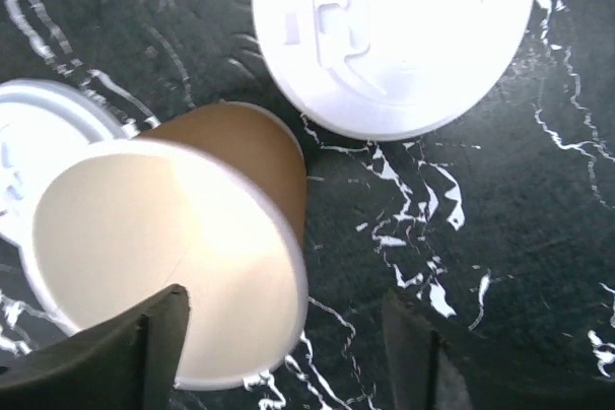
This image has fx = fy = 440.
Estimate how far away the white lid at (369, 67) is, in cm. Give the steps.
Real size: about 7.9 cm
Opposite edges: (268, 67), (505, 67)
Size in pixels = 505 - 268 = 237 px
Depth = focal length * real size / size in pixels = 440 * 7.9 / 237 = 14.7 cm
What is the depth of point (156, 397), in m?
0.12
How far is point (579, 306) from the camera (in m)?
0.23
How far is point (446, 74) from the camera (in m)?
0.14
